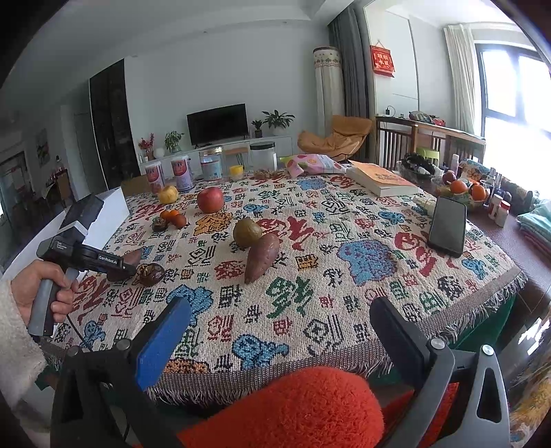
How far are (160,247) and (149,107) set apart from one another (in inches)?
127.02

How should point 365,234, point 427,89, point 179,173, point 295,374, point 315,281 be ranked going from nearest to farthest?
point 295,374, point 315,281, point 365,234, point 179,173, point 427,89

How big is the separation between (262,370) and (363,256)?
0.719ft

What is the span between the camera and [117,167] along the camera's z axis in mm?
2544

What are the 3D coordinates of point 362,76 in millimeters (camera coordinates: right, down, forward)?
(1007, -1937, 1867)

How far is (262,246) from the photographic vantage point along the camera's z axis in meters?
0.295

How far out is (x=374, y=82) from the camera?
1798 mm

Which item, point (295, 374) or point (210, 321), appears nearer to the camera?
point (295, 374)

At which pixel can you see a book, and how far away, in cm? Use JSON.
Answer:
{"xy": [382, 178], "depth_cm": 51.0}

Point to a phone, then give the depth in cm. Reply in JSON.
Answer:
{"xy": [448, 225], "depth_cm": 30.8}

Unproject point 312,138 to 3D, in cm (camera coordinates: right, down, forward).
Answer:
(36.2, -106.9, 209.9)

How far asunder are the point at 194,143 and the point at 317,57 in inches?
84.57

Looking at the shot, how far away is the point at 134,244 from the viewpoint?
39.9 cm

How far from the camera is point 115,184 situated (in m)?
2.660

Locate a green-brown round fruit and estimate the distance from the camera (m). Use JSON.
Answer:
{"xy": [248, 232], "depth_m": 0.331}

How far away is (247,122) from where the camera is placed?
2.665 m

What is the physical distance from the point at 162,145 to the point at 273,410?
11.198ft

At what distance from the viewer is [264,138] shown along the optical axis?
2730 mm

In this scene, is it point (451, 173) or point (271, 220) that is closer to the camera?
point (271, 220)

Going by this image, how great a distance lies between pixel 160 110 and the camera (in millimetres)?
2362
